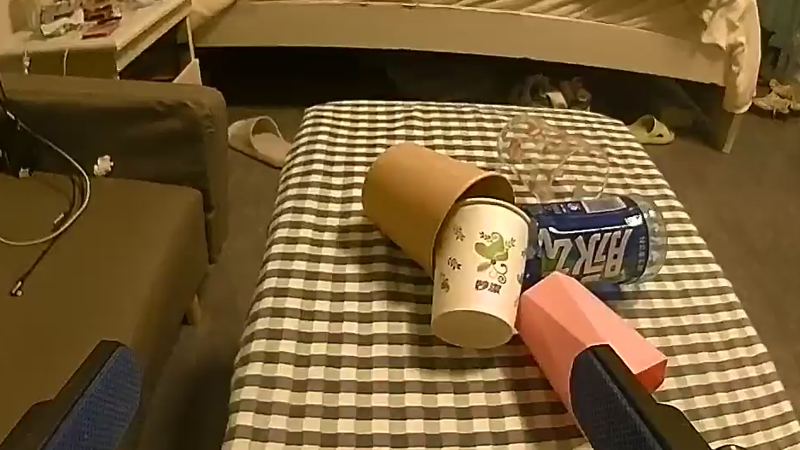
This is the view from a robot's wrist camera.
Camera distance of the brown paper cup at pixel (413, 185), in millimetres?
Roughly 362 mm.
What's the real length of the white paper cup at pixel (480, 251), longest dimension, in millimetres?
98 mm end to end.
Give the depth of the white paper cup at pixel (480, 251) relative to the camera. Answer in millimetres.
Around 320 mm.
